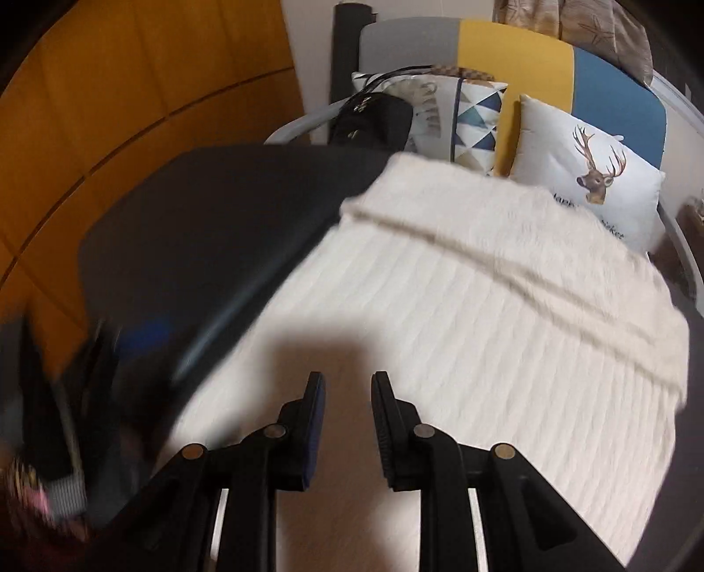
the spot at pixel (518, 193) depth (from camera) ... 11 inches
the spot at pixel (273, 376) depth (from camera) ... 8 inches
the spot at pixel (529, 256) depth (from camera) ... 8 inches
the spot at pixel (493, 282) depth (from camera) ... 9 inches
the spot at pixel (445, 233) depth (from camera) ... 9 inches
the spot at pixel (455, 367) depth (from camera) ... 7 inches
